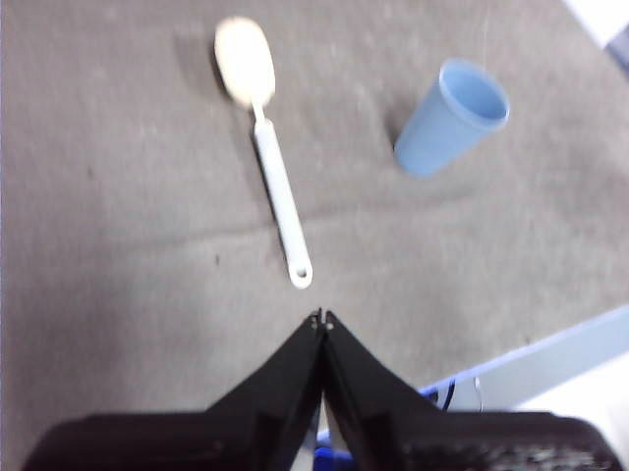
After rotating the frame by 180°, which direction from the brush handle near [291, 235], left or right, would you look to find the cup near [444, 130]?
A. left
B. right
A
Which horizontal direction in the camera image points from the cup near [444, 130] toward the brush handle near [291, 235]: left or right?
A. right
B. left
B
